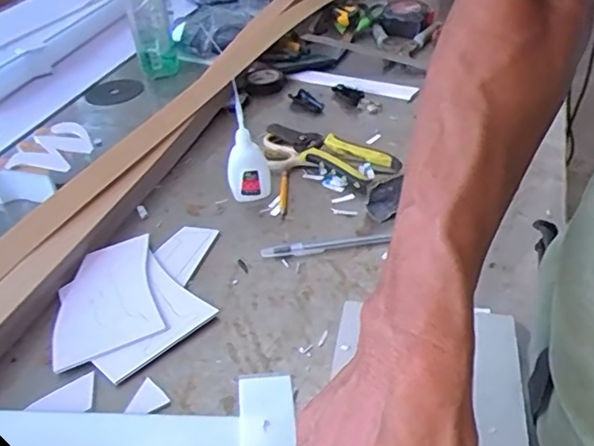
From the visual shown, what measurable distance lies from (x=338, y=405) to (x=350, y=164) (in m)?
0.42

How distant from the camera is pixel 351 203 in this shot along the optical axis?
61.3cm

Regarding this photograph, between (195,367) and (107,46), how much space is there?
2.682ft

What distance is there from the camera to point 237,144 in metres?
0.60

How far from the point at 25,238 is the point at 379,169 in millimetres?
378

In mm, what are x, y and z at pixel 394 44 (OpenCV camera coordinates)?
(161, -295, 944)

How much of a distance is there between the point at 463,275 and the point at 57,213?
1.499 feet

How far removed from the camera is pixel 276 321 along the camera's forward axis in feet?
1.59

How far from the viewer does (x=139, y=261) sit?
555 millimetres

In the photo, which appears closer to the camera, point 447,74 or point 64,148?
point 447,74

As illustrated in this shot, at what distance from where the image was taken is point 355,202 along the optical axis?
61.1cm

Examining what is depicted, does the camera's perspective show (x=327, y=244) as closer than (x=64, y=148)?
Yes

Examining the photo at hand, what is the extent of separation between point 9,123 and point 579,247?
0.86 metres

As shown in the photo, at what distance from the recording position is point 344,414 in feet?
0.86

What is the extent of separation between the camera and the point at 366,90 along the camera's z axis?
81.2 cm

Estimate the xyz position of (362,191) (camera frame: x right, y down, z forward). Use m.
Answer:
(0.071, -0.034, 0.621)

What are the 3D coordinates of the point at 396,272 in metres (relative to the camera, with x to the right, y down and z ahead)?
(0.048, 0.024, 0.275)

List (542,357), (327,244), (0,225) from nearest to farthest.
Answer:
(542,357) → (327,244) → (0,225)

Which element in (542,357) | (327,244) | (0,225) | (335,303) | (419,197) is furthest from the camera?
(0,225)

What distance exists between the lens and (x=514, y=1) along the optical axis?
298 mm

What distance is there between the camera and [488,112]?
0.28m

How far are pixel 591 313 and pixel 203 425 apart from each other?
263 millimetres

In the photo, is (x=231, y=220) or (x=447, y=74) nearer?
(x=447, y=74)
